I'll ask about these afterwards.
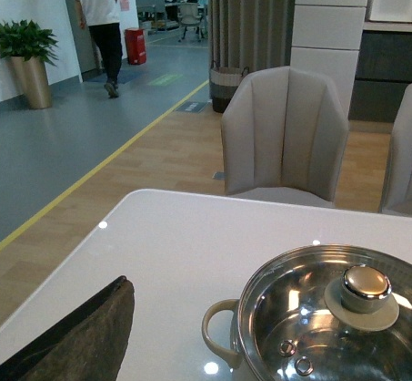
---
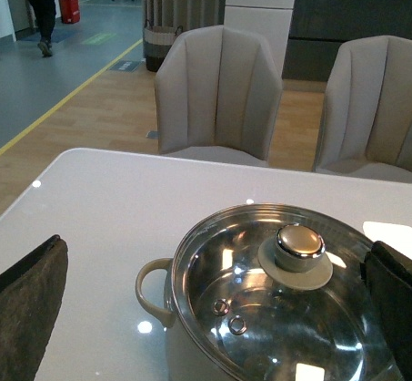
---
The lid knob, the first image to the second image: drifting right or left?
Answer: Left
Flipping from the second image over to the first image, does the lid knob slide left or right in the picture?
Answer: Right
